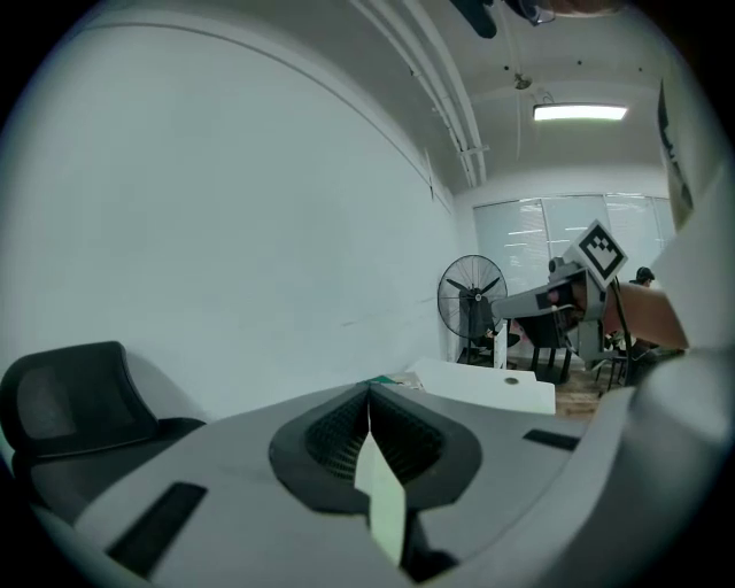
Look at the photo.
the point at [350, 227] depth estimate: 66.8 cm
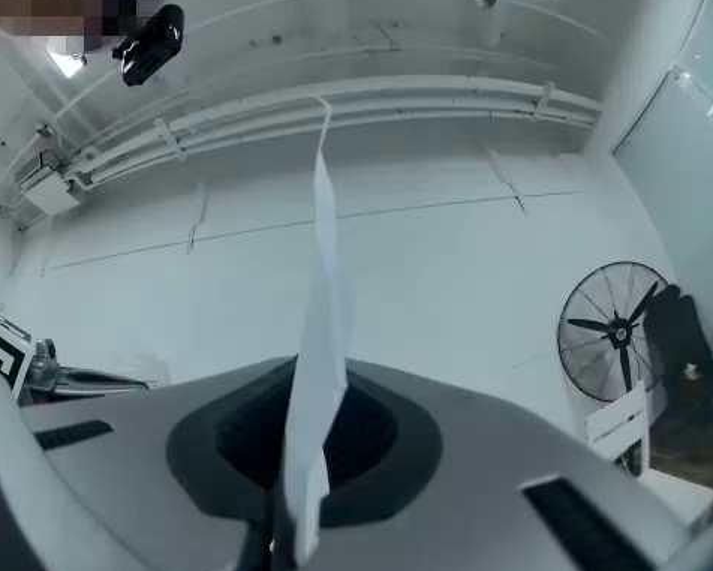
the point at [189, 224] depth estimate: 149.6 cm
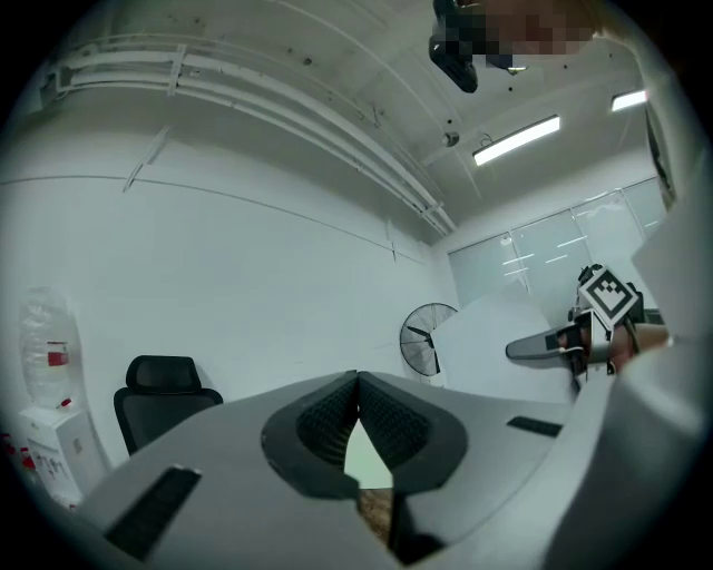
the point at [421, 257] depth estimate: 280.7 cm
